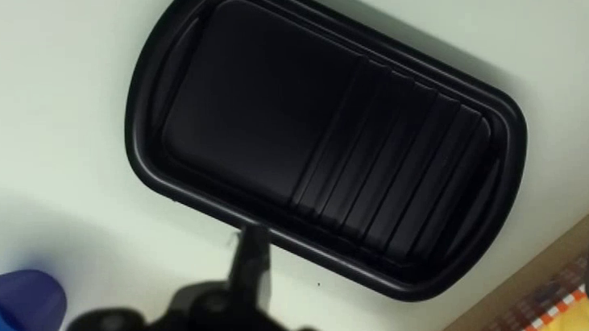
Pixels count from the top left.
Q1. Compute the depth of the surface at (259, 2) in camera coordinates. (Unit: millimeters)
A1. 386 mm

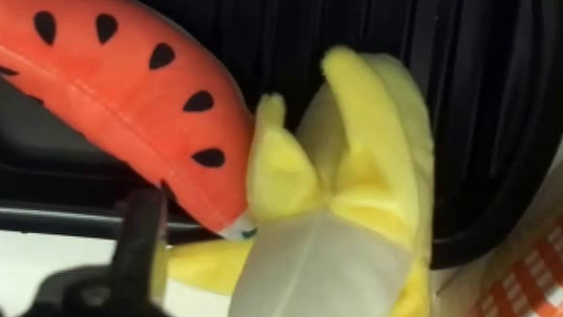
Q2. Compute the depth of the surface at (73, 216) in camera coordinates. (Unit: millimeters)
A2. 310 mm

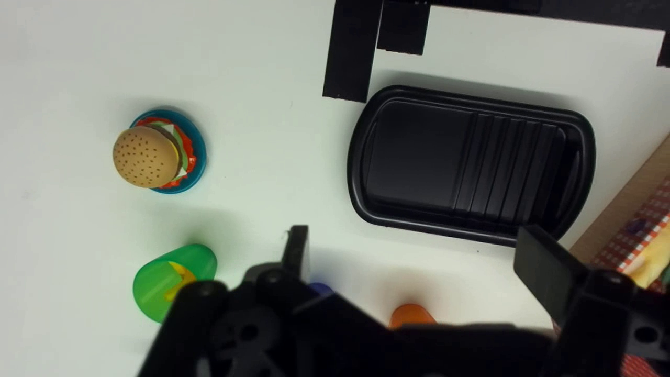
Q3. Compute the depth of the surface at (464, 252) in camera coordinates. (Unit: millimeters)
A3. 467 mm

